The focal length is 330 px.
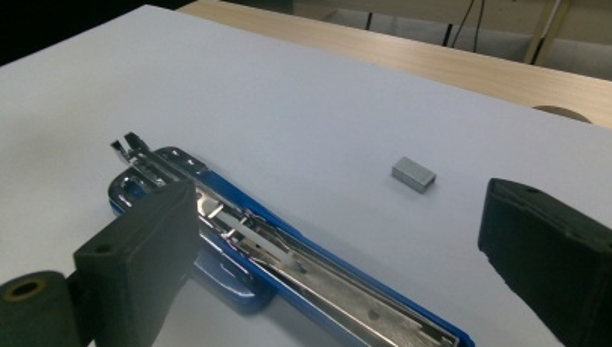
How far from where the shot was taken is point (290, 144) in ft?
0.787

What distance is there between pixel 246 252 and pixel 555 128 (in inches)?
8.64

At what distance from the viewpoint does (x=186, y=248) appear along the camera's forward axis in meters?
0.080

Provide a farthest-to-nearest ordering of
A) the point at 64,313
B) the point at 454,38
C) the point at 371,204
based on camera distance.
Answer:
the point at 454,38, the point at 371,204, the point at 64,313

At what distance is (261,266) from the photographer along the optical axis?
14.1 cm

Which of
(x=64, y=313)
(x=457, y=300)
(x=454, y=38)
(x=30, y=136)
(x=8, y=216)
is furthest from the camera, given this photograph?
(x=454, y=38)

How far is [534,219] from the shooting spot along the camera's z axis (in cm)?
7.4

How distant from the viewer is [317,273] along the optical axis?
0.434ft

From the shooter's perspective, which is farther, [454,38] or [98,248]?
[454,38]

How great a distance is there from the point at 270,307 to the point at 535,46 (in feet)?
4.555

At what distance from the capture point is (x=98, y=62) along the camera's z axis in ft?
1.231

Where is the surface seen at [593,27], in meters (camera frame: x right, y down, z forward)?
(0.926, -0.469, 1.035)

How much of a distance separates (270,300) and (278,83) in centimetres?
19.9

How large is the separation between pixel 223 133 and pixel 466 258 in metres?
0.189

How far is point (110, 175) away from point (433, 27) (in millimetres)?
1560

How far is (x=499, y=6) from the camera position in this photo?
112.6 centimetres

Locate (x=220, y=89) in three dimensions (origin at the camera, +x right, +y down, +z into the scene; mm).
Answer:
(-79, -78, 304)

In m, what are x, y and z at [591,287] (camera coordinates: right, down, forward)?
(0.055, 0.022, 0.062)

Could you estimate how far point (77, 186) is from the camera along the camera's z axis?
23.6 cm

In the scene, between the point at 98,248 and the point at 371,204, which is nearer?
the point at 98,248

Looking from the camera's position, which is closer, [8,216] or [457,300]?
[457,300]

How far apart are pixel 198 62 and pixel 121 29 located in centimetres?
17.7

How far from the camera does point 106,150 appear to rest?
0.858ft
